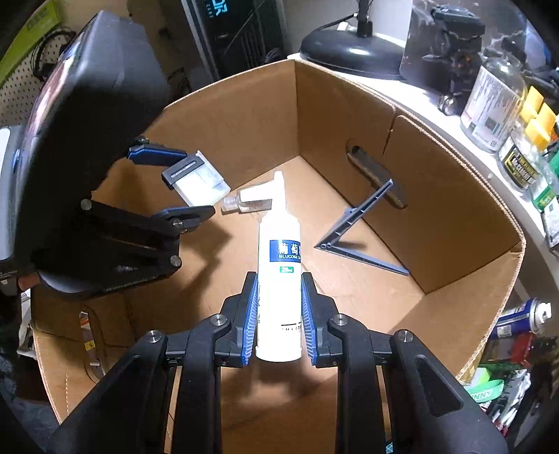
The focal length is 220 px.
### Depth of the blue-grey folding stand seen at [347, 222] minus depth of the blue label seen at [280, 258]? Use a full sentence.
Relative to the blue label seen at [280, 258], the blue-grey folding stand seen at [347, 222] is further back by 9.2cm.

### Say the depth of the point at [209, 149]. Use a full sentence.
The distance from the camera to the point at [209, 149] is 22.2cm.

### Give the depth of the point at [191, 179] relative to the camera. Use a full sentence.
The estimated depth of the point at [191, 179] from the camera is 17.4cm.

